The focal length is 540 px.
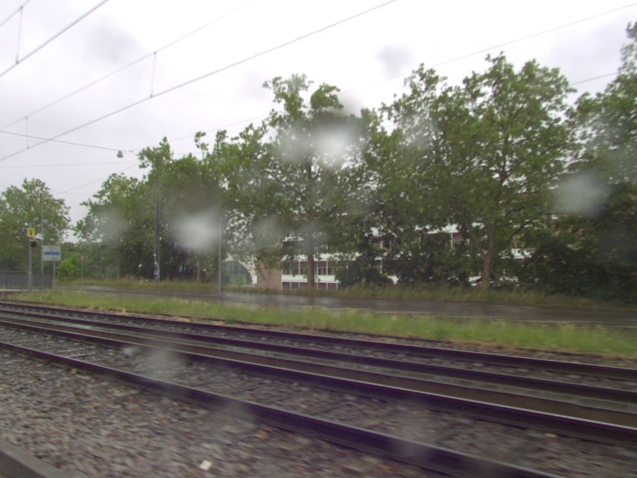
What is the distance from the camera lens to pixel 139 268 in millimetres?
55484

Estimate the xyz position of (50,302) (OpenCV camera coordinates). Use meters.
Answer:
(-10.95, 2.52, 21.58)

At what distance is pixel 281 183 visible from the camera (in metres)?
36.1

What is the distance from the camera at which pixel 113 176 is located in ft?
167

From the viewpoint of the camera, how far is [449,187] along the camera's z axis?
28210mm

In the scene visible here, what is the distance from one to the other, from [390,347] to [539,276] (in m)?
20.9

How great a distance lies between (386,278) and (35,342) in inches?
1212

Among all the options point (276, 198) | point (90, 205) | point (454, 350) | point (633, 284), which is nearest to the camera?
point (454, 350)

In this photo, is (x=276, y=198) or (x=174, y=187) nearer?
(x=276, y=198)

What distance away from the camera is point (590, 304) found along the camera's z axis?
82.9ft

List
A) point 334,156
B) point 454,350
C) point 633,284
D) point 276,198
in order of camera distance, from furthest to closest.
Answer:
1. point 334,156
2. point 276,198
3. point 633,284
4. point 454,350

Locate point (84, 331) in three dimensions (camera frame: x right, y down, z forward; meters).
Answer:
(-5.21, 2.00, 11.77)

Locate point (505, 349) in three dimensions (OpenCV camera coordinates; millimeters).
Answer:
(3181, 1839, 9377)

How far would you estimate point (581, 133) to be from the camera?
85.1 ft

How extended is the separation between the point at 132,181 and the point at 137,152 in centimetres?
314

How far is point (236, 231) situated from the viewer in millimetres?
43101

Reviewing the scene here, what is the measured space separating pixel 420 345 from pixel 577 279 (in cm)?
1969

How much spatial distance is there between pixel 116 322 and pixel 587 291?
21049mm

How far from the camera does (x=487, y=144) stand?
26.2m

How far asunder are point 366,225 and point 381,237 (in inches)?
67.3

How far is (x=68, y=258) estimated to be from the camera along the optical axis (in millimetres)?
60627

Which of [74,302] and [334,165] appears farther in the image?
[334,165]

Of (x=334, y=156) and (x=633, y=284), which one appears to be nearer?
(x=633, y=284)
